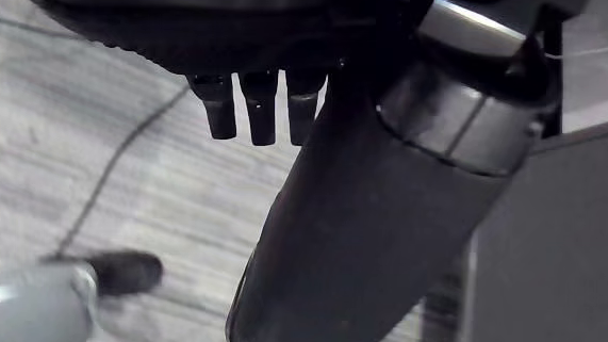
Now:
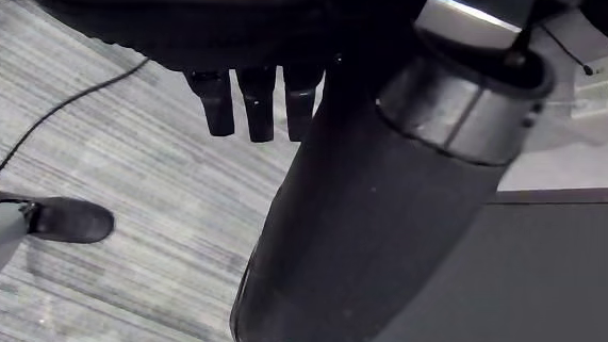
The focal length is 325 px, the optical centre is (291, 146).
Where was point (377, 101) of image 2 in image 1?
on the gripper
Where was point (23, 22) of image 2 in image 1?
[91, 59]
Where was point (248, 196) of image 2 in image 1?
hidden
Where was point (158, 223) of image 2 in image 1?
[235, 227]
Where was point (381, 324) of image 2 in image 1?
on the gripper
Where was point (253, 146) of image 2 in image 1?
hidden
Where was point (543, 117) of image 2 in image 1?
[599, 66]
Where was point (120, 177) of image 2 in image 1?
[195, 188]
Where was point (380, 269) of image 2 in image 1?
on the gripper
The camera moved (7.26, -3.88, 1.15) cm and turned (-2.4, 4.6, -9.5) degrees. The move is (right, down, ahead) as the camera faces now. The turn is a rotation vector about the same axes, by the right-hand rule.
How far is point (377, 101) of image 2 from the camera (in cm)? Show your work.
Same point in image 1: it moves with the camera, so can't triangulate
Estimated depth ≈ 5.9 cm
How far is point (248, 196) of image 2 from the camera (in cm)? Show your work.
Same point in image 1: hidden, so can't triangulate
Estimated depth ≈ 70.8 cm
